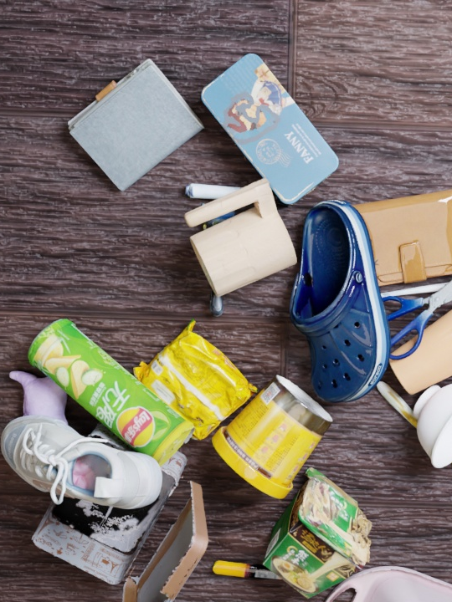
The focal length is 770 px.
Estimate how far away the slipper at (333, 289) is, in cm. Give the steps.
Edge pixels: (314, 205), (356, 399)
True size across the line of sight ≈ 23.9 cm
Size in pixels = √((356 - 314)² + (399 - 205)²) = 198 px
Depth = focal length × true size / size in pixels = 770 × 23.9 / 198 = 92.9 cm
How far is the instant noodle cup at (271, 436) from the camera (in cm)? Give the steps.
Edge pixels: (309, 395), (239, 476)
True size across the line of sight ≈ 13.4 cm
Size in pixels = √((309 - 239)² + (476 - 395)²) = 107 px
Depth = focal length × true size / size in pixels = 770 × 13.4 / 107 = 96.4 cm
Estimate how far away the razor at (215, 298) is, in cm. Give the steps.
Edge pixels: (225, 214), (213, 316)
True size across the line of sight ≈ 12.9 cm
Size in pixels = √((225 - 213)² + (316 - 214)²) = 103 px
Depth = focal length × true size / size in pixels = 770 × 12.9 / 103 = 96.4 cm
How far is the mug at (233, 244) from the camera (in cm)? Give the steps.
Edge pixels: (196, 256), (282, 219)
True size across the line of sight ≈ 11.0 cm
Size in pixels = √((282 - 196)² + (256 - 219)²) = 94 px
Depth = focal length × true size / size in pixels = 770 × 11.0 / 94 = 90.1 cm
